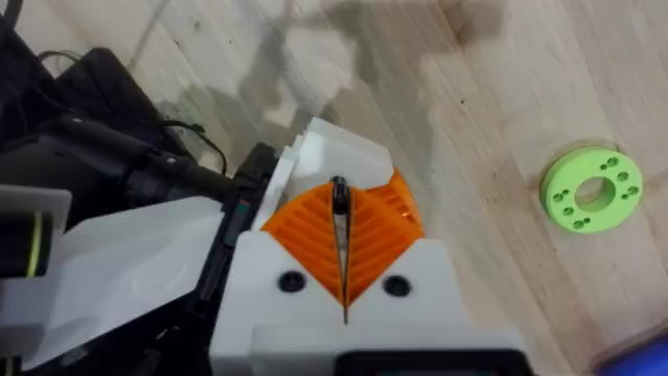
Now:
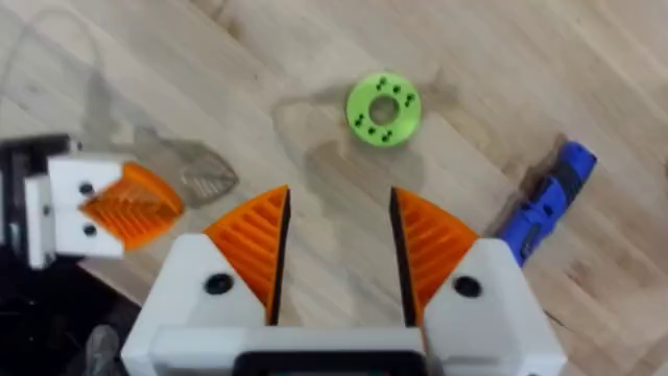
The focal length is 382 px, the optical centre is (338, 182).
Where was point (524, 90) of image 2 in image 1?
out of view
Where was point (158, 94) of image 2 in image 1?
[340, 81]
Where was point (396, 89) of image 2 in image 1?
[621, 175]
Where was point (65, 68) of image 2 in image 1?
[243, 12]
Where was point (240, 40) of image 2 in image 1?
[465, 49]
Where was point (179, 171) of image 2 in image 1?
hidden
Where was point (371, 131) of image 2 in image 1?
[567, 210]
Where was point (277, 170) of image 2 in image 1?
[435, 209]
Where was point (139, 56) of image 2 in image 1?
[336, 29]
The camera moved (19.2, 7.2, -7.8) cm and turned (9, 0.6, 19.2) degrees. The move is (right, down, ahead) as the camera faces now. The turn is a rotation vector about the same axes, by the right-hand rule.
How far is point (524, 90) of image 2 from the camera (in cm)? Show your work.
In image 1: out of view, so can't triangulate
Depth by eye ≈ 47.5 cm
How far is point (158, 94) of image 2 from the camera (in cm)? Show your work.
In image 1: (340, 81)
Lens distortion: small
Corrected for the turn = (340, 81) rotated by (-9, -0.6, -19.2) degrees = (313, 147)
Shift in x = 313 - 158 = 155 px
Pixels from centre = 313 - 338 = -25 px
Depth = (focal length × move right - pixels from centre × move ahead) / shift = (382 × 19.2 - (-25) × (-7.8)) / 155 = (7334.4 - 195) / 155 = 7139.4 / 155 = 46.1 cm
